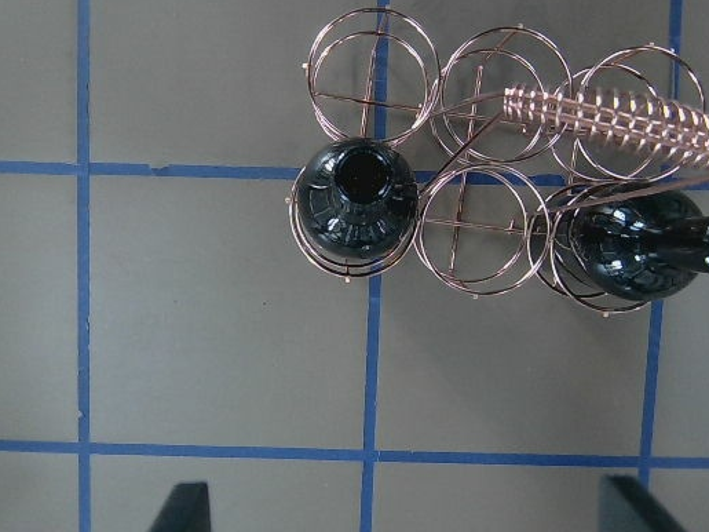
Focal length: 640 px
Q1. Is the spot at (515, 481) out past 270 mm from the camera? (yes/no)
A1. yes

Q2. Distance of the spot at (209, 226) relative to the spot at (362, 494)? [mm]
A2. roughly 264 mm

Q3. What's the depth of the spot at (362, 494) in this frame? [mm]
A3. roughly 554 mm

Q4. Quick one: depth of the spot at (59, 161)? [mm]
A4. roughly 523 mm

